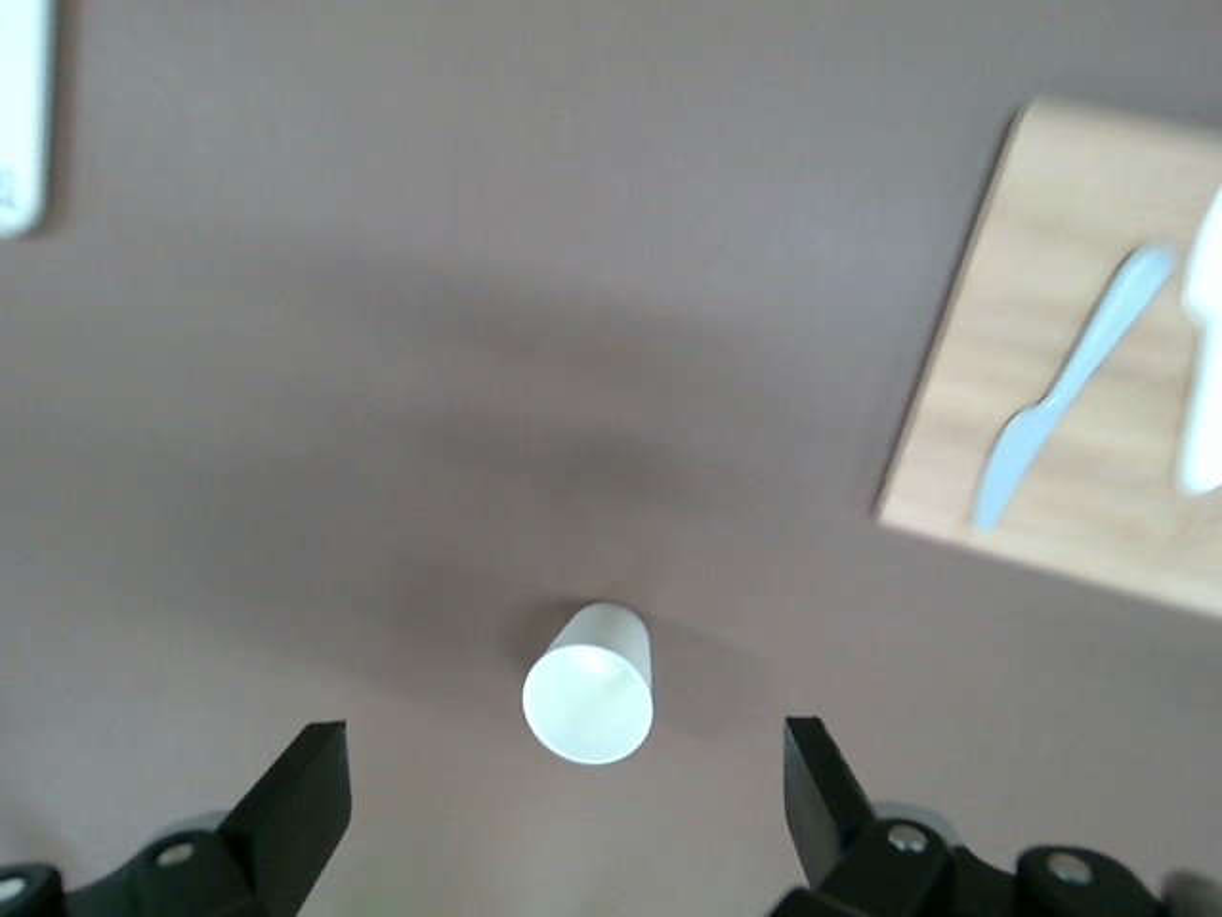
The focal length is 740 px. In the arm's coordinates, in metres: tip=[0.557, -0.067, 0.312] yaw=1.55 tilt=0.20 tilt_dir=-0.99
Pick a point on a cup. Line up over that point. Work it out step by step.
Cup: at (587, 692)
Spot straight below the gripper: (672, 445)
Offset right in the picture ≈ -0.043 m
Offset up in the picture ≈ -0.133 m
Picture right, in the arm's axes = (cos(yaw), sin(yaw)) = (cos(1.55), sin(1.55)) = (0.021, 1.000)
Picture up, in the arm's axes = (-sin(yaw), cos(yaw)) = (-1.000, 0.021)
Move = offset right × picture right + offset up × picture up = -0.043 × (0.021, 1.000) + (-0.133) × (-1.000, 0.021) = (0.132, -0.046) m
New position = tip + move = (0.557, -0.067) + (0.132, -0.046) = (0.689, -0.113) m
Distance to move = √(0.132² + (-0.046)²) = 0.140 m
Lined up before moving (within 0.02 m)? 0.140 ≥ 0.02, so no
